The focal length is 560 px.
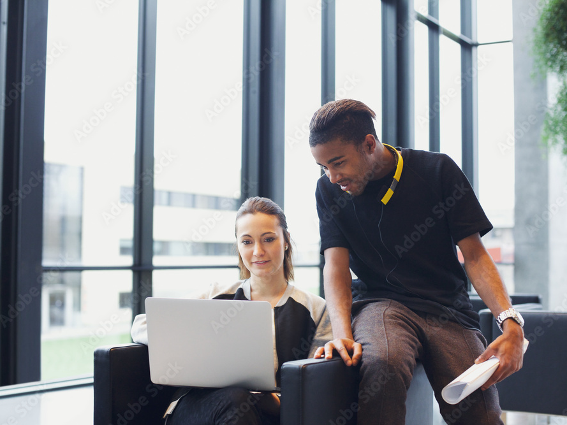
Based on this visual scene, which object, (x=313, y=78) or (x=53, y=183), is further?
(x=313, y=78)

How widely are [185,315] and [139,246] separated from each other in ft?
8.29

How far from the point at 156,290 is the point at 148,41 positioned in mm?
1800

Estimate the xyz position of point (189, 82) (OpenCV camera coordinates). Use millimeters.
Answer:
(-733, -1017, 4392)

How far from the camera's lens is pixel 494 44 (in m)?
7.39

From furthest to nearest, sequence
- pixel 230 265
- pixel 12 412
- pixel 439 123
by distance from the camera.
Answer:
1. pixel 439 123
2. pixel 230 265
3. pixel 12 412

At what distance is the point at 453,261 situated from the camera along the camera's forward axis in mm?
1803

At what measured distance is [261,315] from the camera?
58.7 inches

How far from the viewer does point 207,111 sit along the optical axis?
14.7 feet

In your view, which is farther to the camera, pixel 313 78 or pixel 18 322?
pixel 313 78

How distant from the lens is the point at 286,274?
1995 mm

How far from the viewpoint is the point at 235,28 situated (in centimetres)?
474

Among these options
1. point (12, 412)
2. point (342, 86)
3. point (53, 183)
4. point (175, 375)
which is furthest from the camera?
point (342, 86)

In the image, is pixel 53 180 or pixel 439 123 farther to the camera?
pixel 439 123

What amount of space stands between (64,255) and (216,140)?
154 cm

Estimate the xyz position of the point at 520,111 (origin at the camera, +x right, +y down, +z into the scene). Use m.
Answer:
(2.78, -1.18, 6.61)

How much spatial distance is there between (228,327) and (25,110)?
238 centimetres

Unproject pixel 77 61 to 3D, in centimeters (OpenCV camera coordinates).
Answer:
(-139, -102, 377)

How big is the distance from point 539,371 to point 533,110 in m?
4.54

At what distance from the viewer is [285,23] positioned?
191 inches

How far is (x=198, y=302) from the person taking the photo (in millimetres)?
1530

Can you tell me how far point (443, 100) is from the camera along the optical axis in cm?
731

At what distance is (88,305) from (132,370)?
2.22 m
